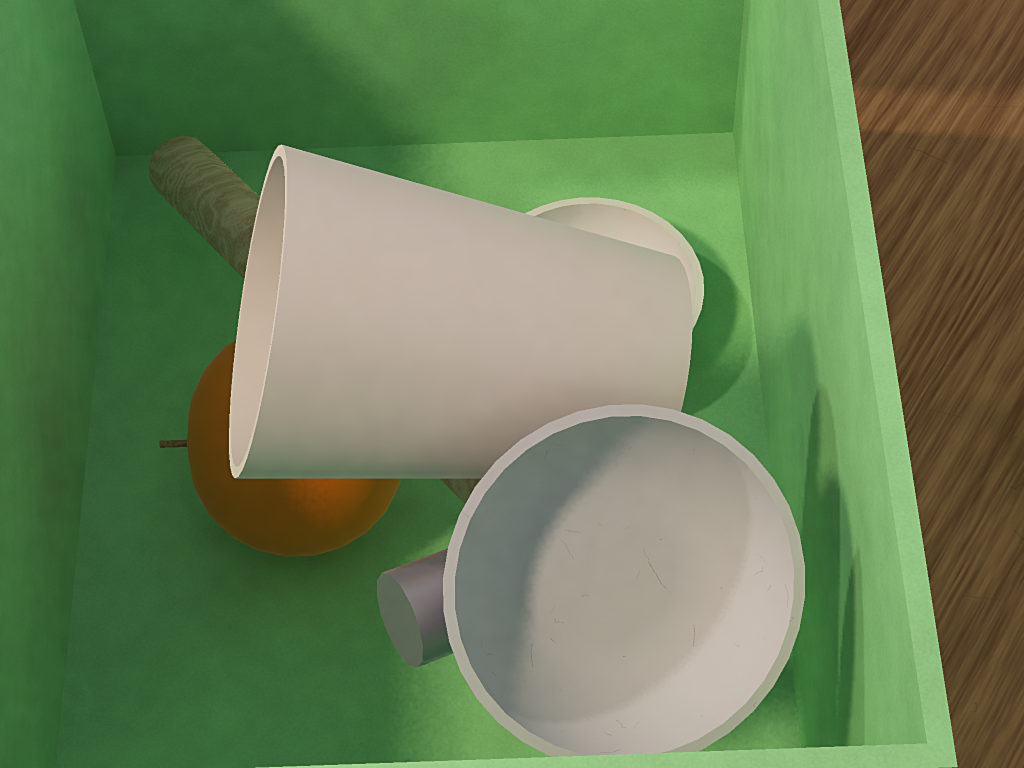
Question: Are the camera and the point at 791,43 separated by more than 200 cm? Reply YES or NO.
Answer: NO

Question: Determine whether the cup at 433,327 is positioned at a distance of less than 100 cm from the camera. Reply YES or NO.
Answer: YES

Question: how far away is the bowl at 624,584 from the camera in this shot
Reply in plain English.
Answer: In this image, the depth of the bowl at 624,584 is roughly 58.3 cm.

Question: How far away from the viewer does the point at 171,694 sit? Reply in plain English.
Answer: The point at 171,694 has a depth from the camera of 73.9 cm.

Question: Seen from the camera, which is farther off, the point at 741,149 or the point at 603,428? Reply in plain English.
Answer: Given the point at 741,149 and the point at 603,428, the farther one from the lens is the point at 741,149.

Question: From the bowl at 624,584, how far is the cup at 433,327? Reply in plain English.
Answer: The 3D distance between the bowl at 624,584 and the cup at 433,327 comes to 8.8 cm.

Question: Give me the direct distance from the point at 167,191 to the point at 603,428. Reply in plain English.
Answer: A straight line from the point at 167,191 to the point at 603,428 would be 29.0 cm long.

